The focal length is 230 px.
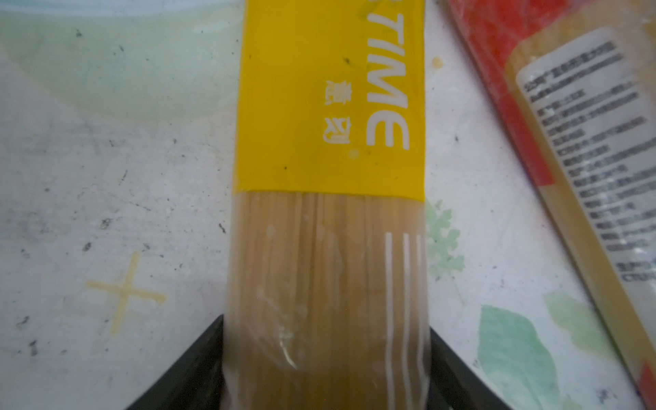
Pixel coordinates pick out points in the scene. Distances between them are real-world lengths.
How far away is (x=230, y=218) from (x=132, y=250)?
0.044m

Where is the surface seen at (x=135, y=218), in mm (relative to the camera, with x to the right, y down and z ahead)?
(-83, 9, 104)

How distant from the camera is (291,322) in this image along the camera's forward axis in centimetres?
7.0

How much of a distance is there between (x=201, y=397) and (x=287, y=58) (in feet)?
0.360

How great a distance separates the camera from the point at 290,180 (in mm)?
77

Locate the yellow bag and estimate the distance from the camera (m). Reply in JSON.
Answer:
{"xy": [329, 106], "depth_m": 0.081}

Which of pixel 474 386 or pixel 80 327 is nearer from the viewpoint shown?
pixel 474 386

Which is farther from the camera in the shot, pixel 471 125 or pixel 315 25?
pixel 471 125

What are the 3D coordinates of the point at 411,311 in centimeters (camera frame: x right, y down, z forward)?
(3.1, 3.6, 7.8)

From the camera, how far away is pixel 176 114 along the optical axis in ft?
0.365

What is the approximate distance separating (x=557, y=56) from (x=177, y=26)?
6.80 inches

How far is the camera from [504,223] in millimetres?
112

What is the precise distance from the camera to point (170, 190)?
106mm

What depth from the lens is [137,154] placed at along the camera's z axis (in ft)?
0.353

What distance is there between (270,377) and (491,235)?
112mm

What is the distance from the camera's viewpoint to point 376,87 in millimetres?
83

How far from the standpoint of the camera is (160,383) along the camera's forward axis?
0.062 m

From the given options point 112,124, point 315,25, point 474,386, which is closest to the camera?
point 474,386
